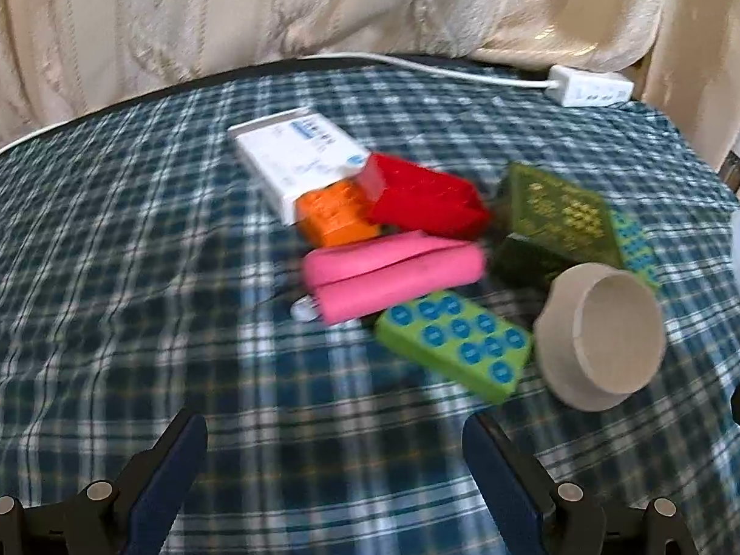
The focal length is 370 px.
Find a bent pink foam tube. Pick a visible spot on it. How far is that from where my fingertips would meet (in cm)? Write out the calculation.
Where the fingertips would meet: pixel (332, 408), depth ≈ 13.1 cm
Bent pink foam tube: pixel (360, 296), depth ≈ 14.0 cm
Forward = object depth - fingertip depth = 14.0 - 13.1 = 0.9 cm
Right of the fingertips ≈ 1.0 cm
Down from the fingertips ≈ -4.1 cm
Total distance = √(forward² + right² + down²) = √(0.9² + 1.0² + (-4.1)²) = 4.3 cm
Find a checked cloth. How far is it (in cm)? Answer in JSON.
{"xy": [107, 279], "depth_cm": 18.4}
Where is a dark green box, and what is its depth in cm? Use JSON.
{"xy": [552, 224], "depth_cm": 15.3}
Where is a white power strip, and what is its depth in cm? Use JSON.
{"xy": [575, 87], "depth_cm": 30.0}
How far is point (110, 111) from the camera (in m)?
0.34
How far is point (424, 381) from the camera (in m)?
0.14
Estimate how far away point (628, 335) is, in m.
0.12
